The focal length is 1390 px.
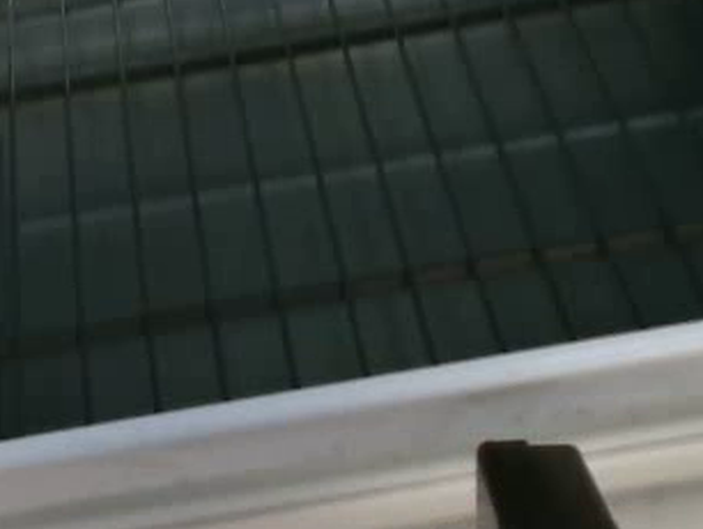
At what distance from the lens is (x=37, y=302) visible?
51.4 centimetres

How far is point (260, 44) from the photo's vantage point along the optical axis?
60.3 cm

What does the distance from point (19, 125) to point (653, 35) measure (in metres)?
0.27

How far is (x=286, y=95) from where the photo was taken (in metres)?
0.58

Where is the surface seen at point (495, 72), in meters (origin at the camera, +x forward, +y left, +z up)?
(0.578, -0.059, 0.079)

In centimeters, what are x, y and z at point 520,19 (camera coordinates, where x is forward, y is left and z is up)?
(59.9, -7.2, 10.4)

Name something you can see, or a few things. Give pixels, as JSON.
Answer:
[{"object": "wire rack", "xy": [354, 194]}]

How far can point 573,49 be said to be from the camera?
584mm

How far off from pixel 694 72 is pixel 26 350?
0.940 ft

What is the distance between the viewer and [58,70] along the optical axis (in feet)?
1.97

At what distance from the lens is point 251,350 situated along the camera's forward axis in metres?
0.49

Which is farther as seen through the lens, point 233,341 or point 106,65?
point 106,65

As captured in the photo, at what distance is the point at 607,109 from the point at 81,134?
0.704 feet

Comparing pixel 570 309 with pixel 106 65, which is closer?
pixel 570 309

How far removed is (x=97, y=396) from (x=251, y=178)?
0.12 metres

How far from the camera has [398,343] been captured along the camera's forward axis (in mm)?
483

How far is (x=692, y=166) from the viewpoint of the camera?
1.748ft
